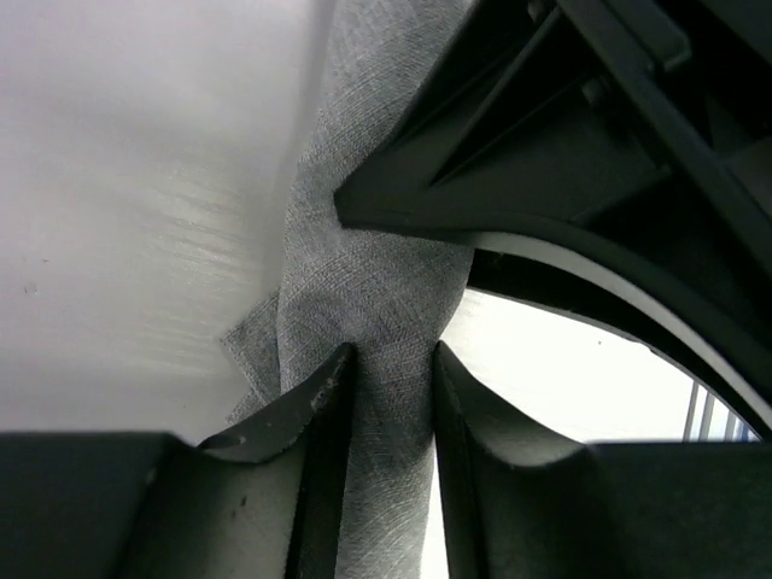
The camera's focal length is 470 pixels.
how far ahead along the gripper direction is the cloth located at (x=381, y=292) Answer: 0.6 cm.
